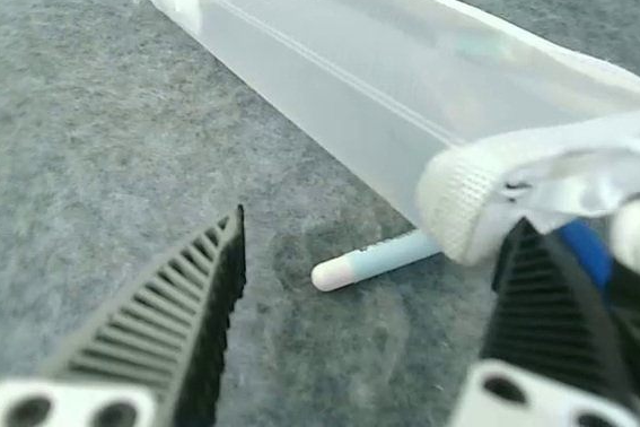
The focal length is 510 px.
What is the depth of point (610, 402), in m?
0.070
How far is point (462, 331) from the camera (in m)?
0.187
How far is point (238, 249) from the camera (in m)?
0.122
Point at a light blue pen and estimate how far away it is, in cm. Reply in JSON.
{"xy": [357, 266], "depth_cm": 19.5}
